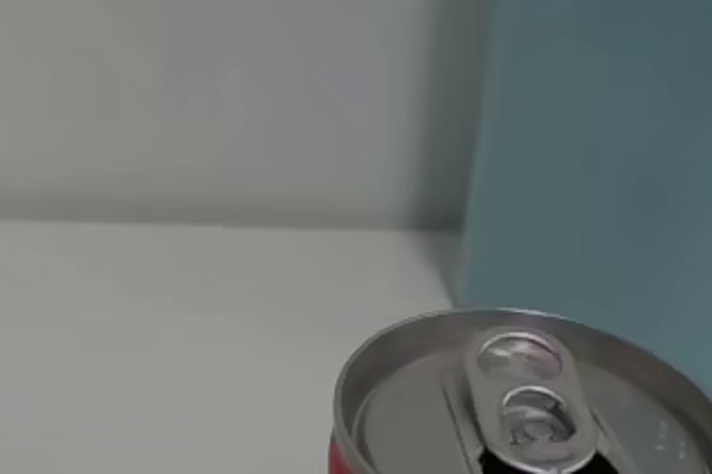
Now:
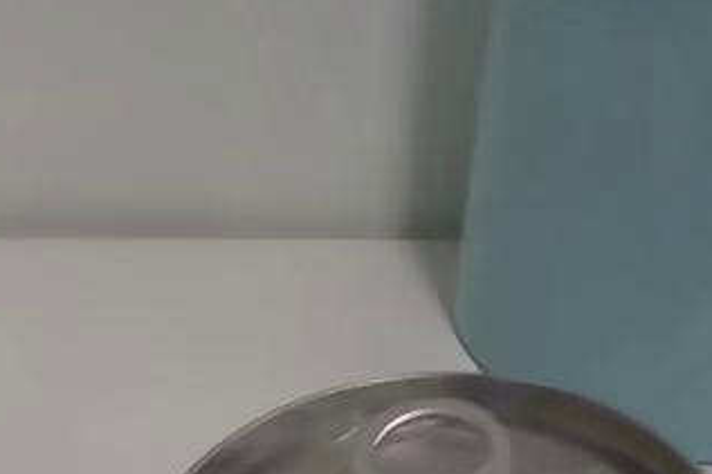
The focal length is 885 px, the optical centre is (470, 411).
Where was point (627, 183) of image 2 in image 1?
[608, 173]
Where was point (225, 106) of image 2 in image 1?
[254, 107]
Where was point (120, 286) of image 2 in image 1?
[158, 265]
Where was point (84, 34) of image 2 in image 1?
[131, 42]
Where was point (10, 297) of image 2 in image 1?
[62, 273]
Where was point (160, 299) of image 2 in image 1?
[195, 277]
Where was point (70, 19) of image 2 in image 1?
[120, 28]
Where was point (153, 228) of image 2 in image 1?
[186, 216]
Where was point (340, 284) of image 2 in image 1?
[354, 267]
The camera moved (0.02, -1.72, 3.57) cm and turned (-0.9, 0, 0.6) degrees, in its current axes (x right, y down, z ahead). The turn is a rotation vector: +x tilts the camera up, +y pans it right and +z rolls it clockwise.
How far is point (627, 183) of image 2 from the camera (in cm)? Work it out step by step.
In image 1: (608, 173)
Lens distortion: small
Corrected for the turn = (608, 173) rotated by (0.9, 0, -0.6) degrees = (606, 157)
Parallax in y = 157 - 183 = -26 px
Pixels from centre = 157 - 411 = -254 px
Depth = (focal length × move down - pixels from centre × move ahead) / parallax = (885 × (-1.72) - (-254) × 3.57) / (-26) = (-1522.2 - (-906.78)) / (-26) = -615.42 / (-26) = 23.7 cm
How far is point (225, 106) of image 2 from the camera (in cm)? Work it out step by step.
In image 1: (254, 107)
Lens distortion: small
Corrected for the turn = (254, 107) rotated by (0.9, 0, -0.6) degrees = (250, 94)
Parallax in x = 250 - 225 = 25 px
Pixels from centre = 250 - 470 = -220 px
Depth = (focal length × move right - pixels from centre × move ahead) / parallax = (885 × 0.02 - (-220) × 3.57) / 25 = (17.7 - (-785.4)) / 25 = 803.1 / 25 = 32.1 cm
